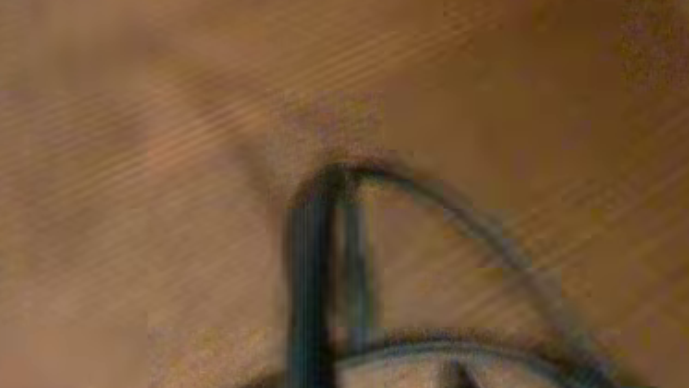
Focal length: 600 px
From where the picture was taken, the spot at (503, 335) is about 8.4 inches away.
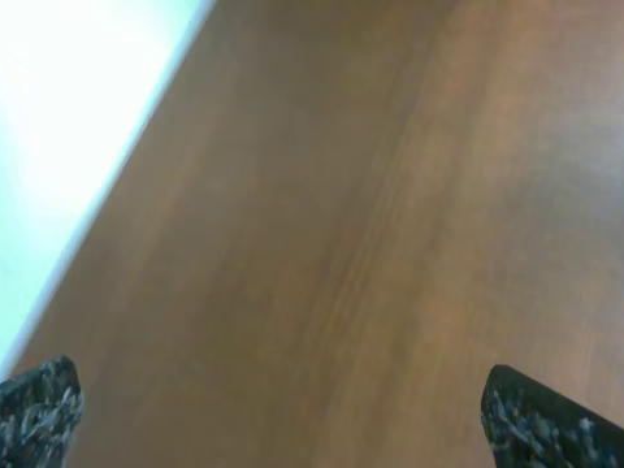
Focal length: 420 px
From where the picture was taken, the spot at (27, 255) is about 20.5 inches away.
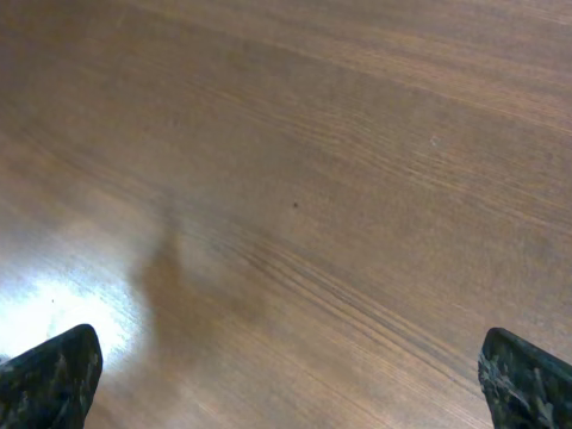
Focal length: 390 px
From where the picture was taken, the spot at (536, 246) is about 14.7 inches away.
